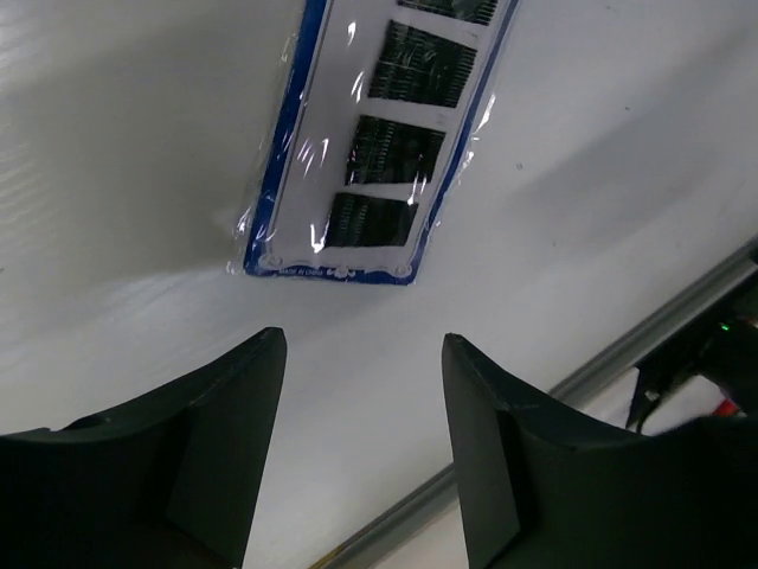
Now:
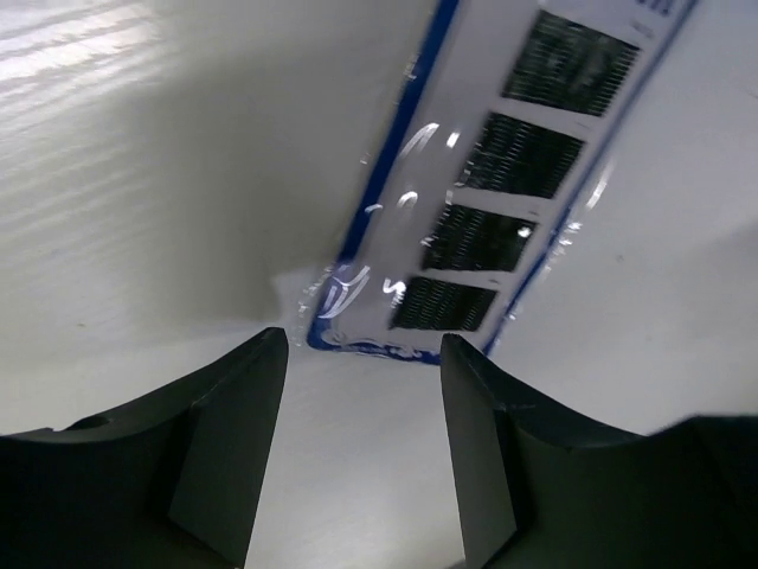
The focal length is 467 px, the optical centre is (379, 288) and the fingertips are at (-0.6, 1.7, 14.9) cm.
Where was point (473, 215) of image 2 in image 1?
[385, 126]
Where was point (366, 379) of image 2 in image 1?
[303, 298]
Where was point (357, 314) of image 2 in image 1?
[289, 236]
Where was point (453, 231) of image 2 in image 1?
[369, 144]
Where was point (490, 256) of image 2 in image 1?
[406, 167]
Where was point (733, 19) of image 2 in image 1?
out of view
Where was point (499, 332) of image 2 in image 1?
[424, 244]
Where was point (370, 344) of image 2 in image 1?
[306, 266]
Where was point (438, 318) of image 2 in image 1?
[367, 234]
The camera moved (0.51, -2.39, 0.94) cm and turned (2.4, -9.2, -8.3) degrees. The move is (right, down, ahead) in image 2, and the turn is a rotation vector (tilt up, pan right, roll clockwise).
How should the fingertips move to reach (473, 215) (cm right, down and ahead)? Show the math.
In image 1: (385, 126)
Lens distortion: small
Without the rotation = (385, 126) rotated by (-2.4, 9.2, 8.3) degrees = (482, 153)
Disparity in y = 153 - 215 = -62 px
Pixels from centre = 153 - 288 = -135 px
Depth = (focal length * move down - pixels from centre * move ahead) / disparity = (467 * (-2.39) - (-135) * 0.94) / (-62) = (-1116.13 - (-126.9)) / (-62) = -989.23 / (-62) = 16.0 cm
Right of the camera = (x - centre x) * depth / focal length = (473 - 379) * 16.0 / 467 = 3.2 cm
Down from the camera = (y - centre y) * depth / focal length = (215 - 288) * 16.0 / 467 = -2.5 cm
From the fingertips = (right, down, depth) - fingertips = (3.2, -2.5, 16.0) - (-0.6, 1.7, 14.9) = (3.8, -4.2, 1.1) cm
Is that point where the fingertips would close? no
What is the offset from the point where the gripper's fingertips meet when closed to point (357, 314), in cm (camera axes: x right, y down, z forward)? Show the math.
In image 1: (289, 236)
Lens distortion: small
Without the rotation = (289, 236) rotated by (-2.4, 9.2, 8.3) degrees = (372, 250)
Disparity in y = 250 - 314 = -64 px
Pixels from centre = 250 - 288 = -38 px
Depth = (focal length * move down - pixels from centre * move ahead) / disparity = (467 * (-2.39) - (-38) * 0.94) / (-64) = (-1116.13 - (-35.72)) / (-64) = -1080.41 / (-64) = 16.9 cm
Right of the camera = (x - centre x) * depth / focal length = (357 - 379) * 16.9 / 467 = -0.8 cm
Down from the camera = (y - centre y) * depth / focal length = (314 - 288) * 16.9 / 467 = 0.9 cm
From the fingertips = (right, down, depth) - fingertips = (-0.8, 0.9, 16.9) - (-0.6, 1.7, 14.9) = (-0.2, -0.8, 2.0) cm
Is that point where the fingertips would close? no
